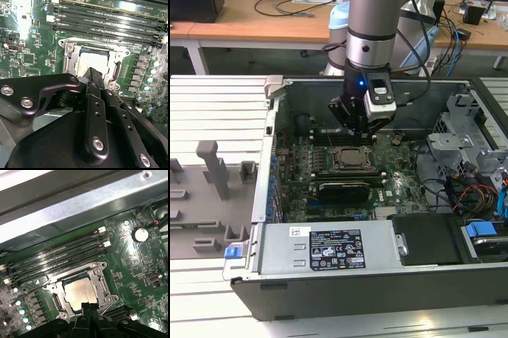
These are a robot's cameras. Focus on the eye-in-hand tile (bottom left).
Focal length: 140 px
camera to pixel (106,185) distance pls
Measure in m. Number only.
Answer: 0.057
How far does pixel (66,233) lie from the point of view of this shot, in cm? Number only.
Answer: 20.6
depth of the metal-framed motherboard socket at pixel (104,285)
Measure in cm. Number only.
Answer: 21.0
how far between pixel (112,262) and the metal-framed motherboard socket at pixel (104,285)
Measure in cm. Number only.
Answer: 3.8
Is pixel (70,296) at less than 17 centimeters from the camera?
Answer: No.
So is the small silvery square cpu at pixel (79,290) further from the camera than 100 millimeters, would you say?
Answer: Yes.
